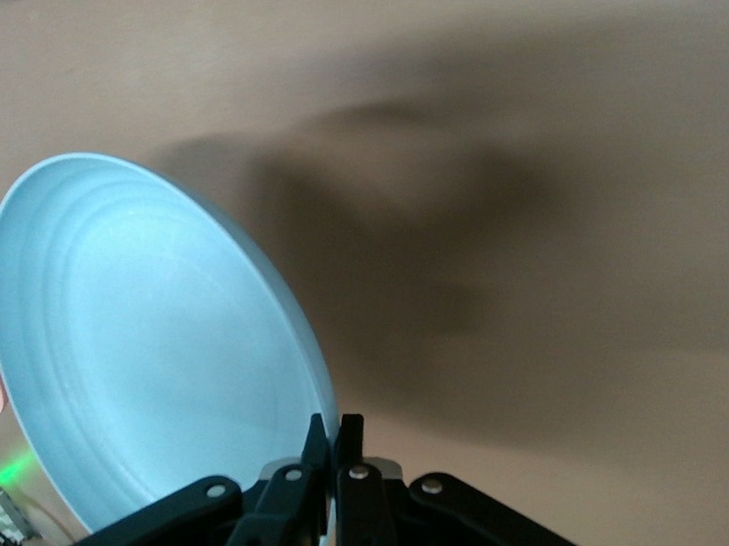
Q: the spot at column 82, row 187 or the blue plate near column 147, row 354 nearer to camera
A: the spot at column 82, row 187
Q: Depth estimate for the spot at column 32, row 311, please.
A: about 19.4cm
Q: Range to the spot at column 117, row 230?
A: about 16.9cm
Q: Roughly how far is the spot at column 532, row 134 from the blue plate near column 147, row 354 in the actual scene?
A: about 18.0cm
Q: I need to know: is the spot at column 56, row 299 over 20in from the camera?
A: no
